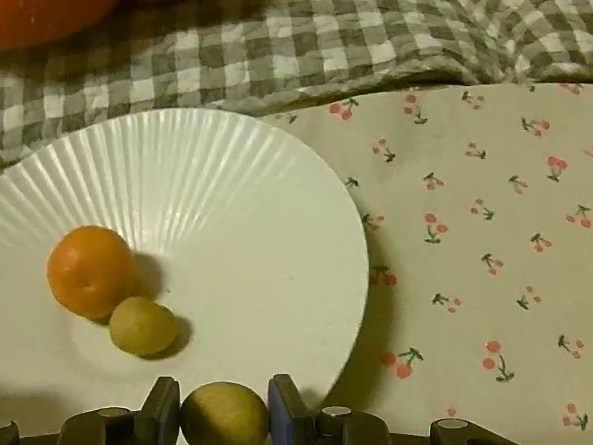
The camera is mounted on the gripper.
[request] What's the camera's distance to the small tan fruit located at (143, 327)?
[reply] About 22.6cm from the camera.
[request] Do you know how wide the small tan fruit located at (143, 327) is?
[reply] 3.0cm, roughly.
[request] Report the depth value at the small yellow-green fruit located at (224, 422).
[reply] Its depth is about 12.3cm.
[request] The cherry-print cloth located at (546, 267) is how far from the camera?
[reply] The cherry-print cloth located at (546, 267) sits about 22.8cm away.
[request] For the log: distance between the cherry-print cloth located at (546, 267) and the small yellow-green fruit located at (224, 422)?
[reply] Best guess: 19.2cm.
